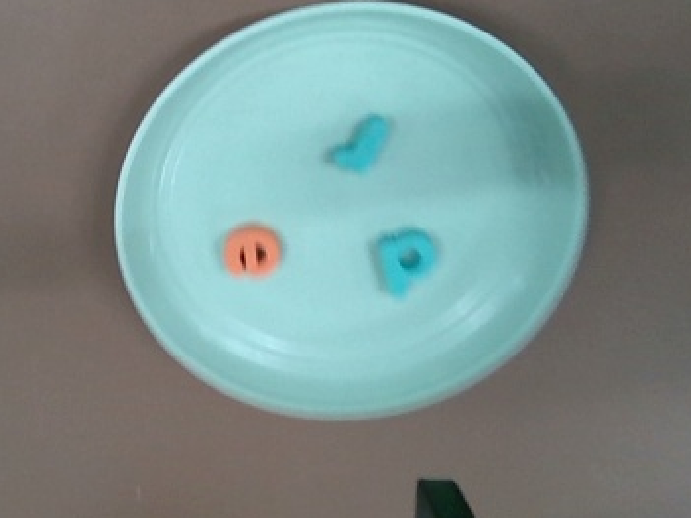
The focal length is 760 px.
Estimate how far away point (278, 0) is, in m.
0.305
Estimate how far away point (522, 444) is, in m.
0.409
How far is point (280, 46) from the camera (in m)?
0.303
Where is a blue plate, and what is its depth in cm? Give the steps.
Position in the image: (404, 156)
Edges: (117, 208), (585, 208)
Span in the image = 585 - 117 = 468 px
Actual span ≈ 19.5 cm
Depth = focal length × actual span / span in the image = 760 × 19.5 / 468 = 31.7 cm
